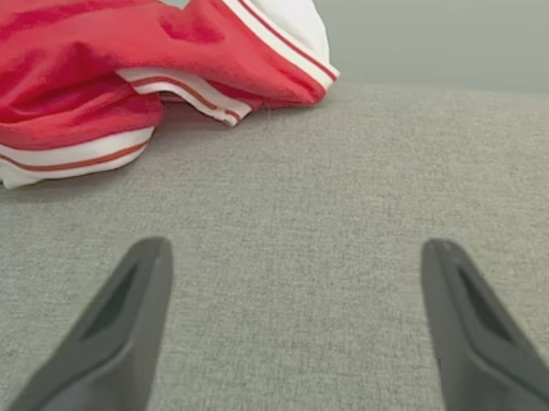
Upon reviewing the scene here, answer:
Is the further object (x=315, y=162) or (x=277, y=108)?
(x=277, y=108)

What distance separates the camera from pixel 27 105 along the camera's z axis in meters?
0.290

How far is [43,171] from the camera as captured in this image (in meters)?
0.281

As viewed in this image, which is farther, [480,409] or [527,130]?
[527,130]

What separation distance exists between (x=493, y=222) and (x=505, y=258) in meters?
0.024

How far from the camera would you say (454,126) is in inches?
14.16

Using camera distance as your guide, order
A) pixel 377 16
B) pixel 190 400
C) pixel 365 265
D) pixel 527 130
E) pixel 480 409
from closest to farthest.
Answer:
pixel 480 409 < pixel 190 400 < pixel 365 265 < pixel 527 130 < pixel 377 16

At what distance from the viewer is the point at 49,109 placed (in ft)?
0.955

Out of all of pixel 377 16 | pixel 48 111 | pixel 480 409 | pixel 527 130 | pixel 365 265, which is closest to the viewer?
pixel 480 409

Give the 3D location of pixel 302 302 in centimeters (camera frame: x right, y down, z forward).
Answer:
(1.1, 3.7, 23.5)

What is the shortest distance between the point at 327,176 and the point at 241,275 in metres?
0.082

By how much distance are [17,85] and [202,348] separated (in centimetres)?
15.8

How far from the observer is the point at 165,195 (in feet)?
0.962

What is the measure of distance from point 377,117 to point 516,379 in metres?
0.303

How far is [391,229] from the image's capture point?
27.3 cm

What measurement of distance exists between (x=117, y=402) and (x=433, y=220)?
21.7 cm

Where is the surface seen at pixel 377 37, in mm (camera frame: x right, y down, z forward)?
(114, -185, 696)

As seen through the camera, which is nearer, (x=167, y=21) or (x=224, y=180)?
(x=224, y=180)

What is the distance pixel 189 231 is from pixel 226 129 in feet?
0.314

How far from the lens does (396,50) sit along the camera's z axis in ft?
2.307

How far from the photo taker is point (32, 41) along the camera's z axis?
300 mm

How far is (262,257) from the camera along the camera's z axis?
0.841 ft

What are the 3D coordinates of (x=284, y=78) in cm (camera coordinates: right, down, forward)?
(0.6, -7.2, 36.2)
